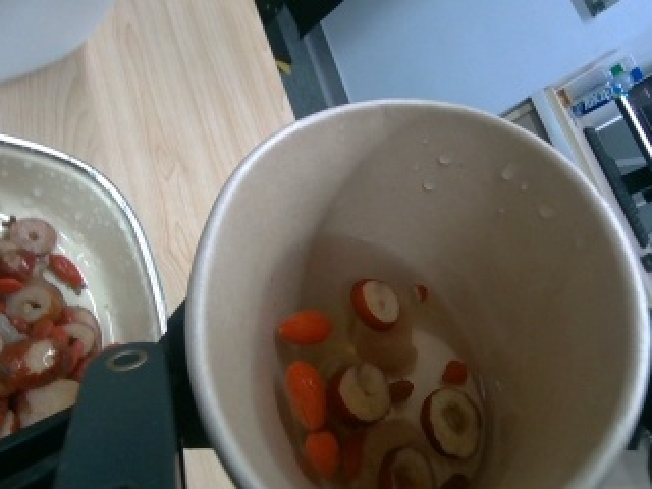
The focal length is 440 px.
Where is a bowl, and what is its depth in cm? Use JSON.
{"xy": [404, 192], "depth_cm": 12.0}
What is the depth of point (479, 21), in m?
1.396
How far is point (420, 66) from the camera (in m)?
1.539
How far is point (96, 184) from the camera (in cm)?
18.1
